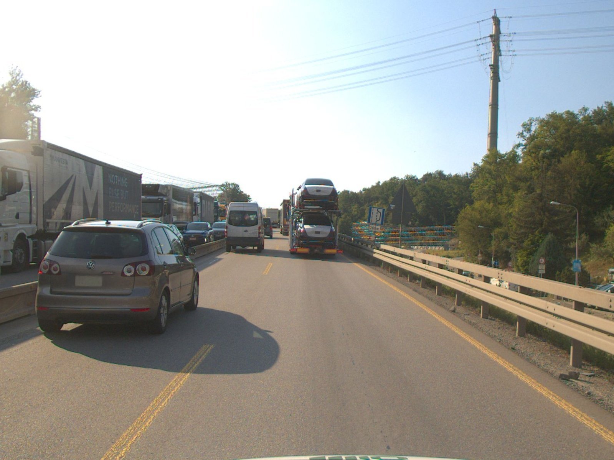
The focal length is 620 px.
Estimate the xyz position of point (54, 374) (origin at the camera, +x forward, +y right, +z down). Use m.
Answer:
(6.54, -2.62, 1.44)

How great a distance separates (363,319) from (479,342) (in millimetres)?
2381

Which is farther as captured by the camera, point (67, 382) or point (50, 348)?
point (50, 348)

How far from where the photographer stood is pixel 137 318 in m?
7.69

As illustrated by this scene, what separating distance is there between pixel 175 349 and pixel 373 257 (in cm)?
2242

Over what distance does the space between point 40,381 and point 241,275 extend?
1298cm

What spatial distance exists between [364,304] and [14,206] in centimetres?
1173

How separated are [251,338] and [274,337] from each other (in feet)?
1.05

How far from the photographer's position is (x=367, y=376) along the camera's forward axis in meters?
6.55

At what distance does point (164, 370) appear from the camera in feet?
22.0

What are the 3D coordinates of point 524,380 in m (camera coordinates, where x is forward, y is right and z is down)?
(6.37, 2.25, 1.49)

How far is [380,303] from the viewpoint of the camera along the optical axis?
42.8ft

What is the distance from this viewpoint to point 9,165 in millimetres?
18469

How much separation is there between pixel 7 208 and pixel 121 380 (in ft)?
45.5

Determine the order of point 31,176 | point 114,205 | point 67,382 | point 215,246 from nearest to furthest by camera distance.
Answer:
point 67,382
point 31,176
point 114,205
point 215,246

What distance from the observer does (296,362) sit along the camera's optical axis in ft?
23.5

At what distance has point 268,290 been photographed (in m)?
15.2

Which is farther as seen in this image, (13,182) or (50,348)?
(13,182)

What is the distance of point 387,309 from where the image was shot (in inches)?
474

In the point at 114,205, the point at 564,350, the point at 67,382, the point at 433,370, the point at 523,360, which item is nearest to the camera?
the point at 67,382

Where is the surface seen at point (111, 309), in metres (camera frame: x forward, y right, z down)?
(7.62, -2.38, 0.92)

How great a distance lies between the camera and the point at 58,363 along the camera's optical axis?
22.9 ft

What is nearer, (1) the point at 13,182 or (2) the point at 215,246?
(1) the point at 13,182
